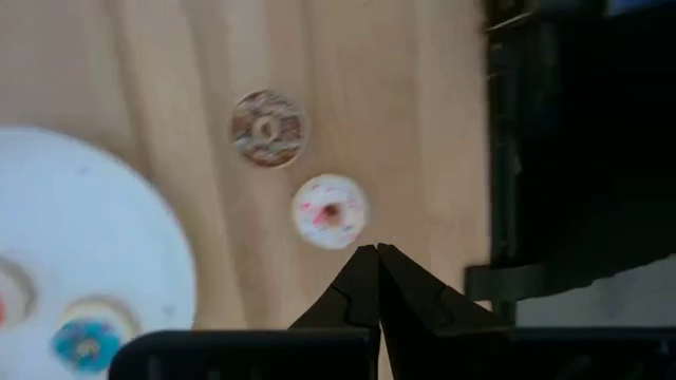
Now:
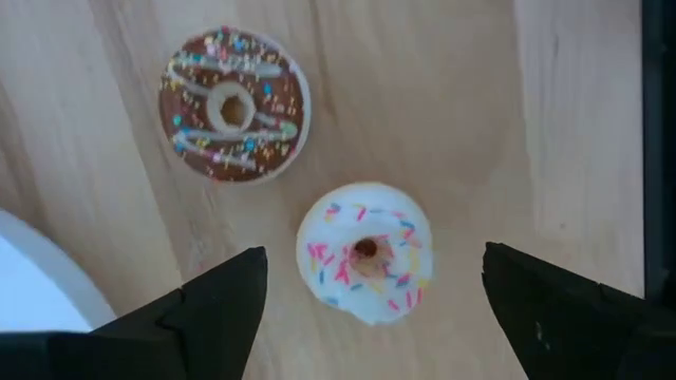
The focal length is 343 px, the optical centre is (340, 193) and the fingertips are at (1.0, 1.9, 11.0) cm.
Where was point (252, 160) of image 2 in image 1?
[275, 157]
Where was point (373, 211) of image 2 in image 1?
[335, 189]
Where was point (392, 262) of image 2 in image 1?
[343, 217]
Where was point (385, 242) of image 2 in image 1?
[340, 206]
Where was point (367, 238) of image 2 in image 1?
[331, 203]
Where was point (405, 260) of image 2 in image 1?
[350, 216]
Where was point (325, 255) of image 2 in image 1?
[308, 209]
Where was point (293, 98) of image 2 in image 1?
[300, 127]
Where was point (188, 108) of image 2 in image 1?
[248, 126]
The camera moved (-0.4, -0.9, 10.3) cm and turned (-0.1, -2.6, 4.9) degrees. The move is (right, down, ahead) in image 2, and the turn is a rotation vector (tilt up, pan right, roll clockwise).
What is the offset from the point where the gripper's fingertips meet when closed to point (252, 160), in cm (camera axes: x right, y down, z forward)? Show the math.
Match in image 1: (275, 157)
Lens distortion: small
Corrected for the turn = (275, 157) rotated by (0.1, 2.6, -4.9) degrees = (288, 162)
Shift in x = 288 - 252 = 36 px
Pixels from centre = 288 - 340 = -52 px
Depth = (focal length * move right - pixels from centre * move ahead) / shift = (343 * (-0.4) - (-52) * 10.3) / 36 = (-137.2 - (-535.6)) / 36 = 398.4 / 36 = 11.1 cm
Right of the camera = (x - centre x) * depth / focal length = (252 - 340) * 11.1 / 343 = -2.8 cm
Down from the camera = (y - centre y) * depth / focal length = (160 - 193) * 11.1 / 343 = -1.1 cm
From the fingertips = (right, down, depth) - fingertips = (-2.8, -1.1, 11.1) - (1.0, 1.9, 11.0) = (-3.8, -3.0, 0.1) cm
Is that point where the fingertips would close? no
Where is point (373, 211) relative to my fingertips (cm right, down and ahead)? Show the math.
Match in image 1: (335, 189)
Lens distortion: small
Corrected for the turn = (335, 189) rotated by (0.1, 2.6, -4.9) degrees = (350, 188)
Shift in x = 350 - 373 = -23 px
Pixels from centre = 350 - 340 = 10 px
Depth = (focal length * move right - pixels from centre * move ahead) / shift = (343 * (-0.4) - 10 * 10.3) / (-23) = (-137.2 - 103) / (-23) = -240.2 / (-23) = 10.4 cm
Right of the camera = (x - centre x) * depth / focal length = (373 - 340) * 10.4 / 343 = 1.0 cm
Down from the camera = (y - centre y) * depth / focal length = (211 - 193) * 10.4 / 343 = 0.5 cm
From the fingertips = (right, down, depth) - fingertips = (1.0, 0.5, 10.4) - (1.0, 1.9, 11.0) = (0.0, -1.4, -0.6) cm
Is that point where the fingertips would close? maybe
